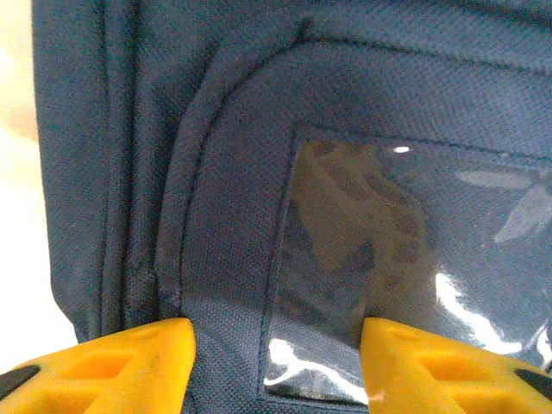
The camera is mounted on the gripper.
Q: Depth reading at the surface at column 86, row 244? Roughly is fine.
A: 9 centimetres
Q: How long would a straight line from the surface at column 173, row 157 to the surface at column 86, row 244 be? Roughly is fine.
A: 4 centimetres
Q: From this vantage point, how far off is the surface at column 366, row 337? Roughly is fine.
A: 9 centimetres
Q: What's the depth to the surface at column 173, row 157? Roughly is fine.
A: 8 centimetres
Q: Between the surface at column 366, row 337 and the surface at column 161, row 376, what's the distance? Roughly is fine.
A: 5 centimetres
